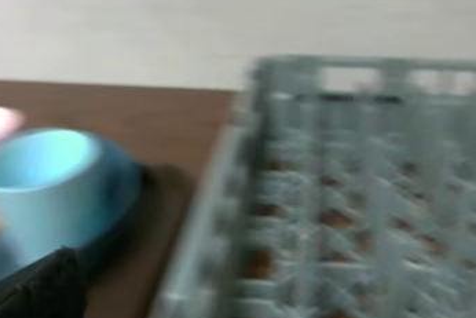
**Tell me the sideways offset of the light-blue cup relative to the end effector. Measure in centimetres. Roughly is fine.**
left: 19 centimetres

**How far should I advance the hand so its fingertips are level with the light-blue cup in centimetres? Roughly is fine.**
22 centimetres

